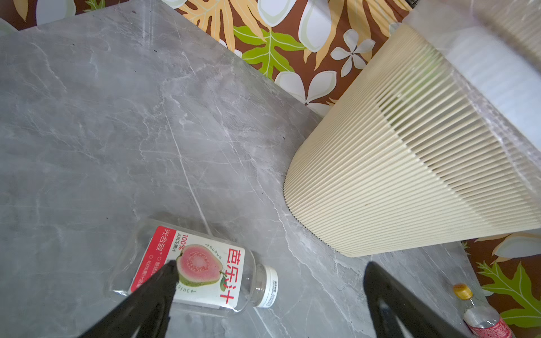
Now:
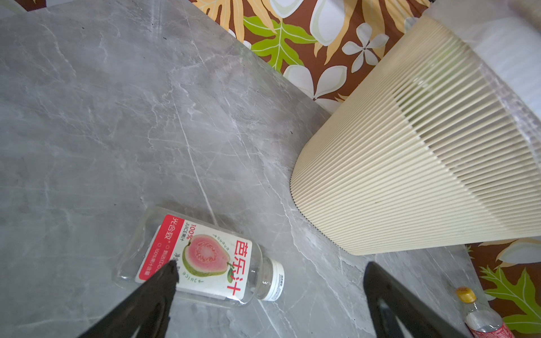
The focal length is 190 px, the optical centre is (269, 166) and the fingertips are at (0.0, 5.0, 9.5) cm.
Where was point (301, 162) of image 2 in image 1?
[294, 167]
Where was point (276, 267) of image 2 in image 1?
[269, 273]
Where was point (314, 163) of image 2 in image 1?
[306, 167]
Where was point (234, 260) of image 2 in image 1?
[227, 268]
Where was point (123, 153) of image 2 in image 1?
[115, 167]
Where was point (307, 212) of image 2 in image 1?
[301, 216]
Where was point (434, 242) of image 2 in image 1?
[425, 241]
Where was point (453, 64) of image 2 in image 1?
[429, 69]
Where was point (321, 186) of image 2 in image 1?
[313, 190]
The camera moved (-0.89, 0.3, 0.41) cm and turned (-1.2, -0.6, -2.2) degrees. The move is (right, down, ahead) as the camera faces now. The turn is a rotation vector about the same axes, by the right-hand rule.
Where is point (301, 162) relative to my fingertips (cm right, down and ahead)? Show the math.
In image 1: (294, 167)
Lens distortion: small
Corrected for the turn = (294, 167) rotated by (1.2, 0.6, 2.2) degrees = (296, 164)
Parallax in x = 296 - 301 = -5 px, too small to triangulate
Depth ≈ 34.3 cm
Right of the camera = (x - centre x) · depth / focal length = (301 - 269) · 34.3 / 190 = 5.8 cm
Down from the camera = (y - centre y) · depth / focal length = (162 - 166) · 34.3 / 190 = -0.7 cm
From the fingertips = (right, down, depth) - fingertips = (5.8, -0.7, 34.3) - (0.0, 5.0, 9.5) = (5.8, -5.7, 24.8) cm
Between the fingers? no
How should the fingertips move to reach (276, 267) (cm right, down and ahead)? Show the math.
In image 1: (269, 273)
Lens distortion: small
Corrected for the turn = (269, 273) rotated by (1.2, 0.6, 2.2) degrees = (267, 268)
Parallax in x = 267 - 276 = -9 px, too small to triangulate
Depth ≈ 21.3 cm
Right of the camera ≈ 0.8 cm
Down from the camera ≈ 10.6 cm
From the fingertips = (right, down, depth) - fingertips = (0.8, 10.6, 21.3) - (0.0, 5.0, 9.5) = (0.8, 5.6, 11.8) cm
Between the fingers? no
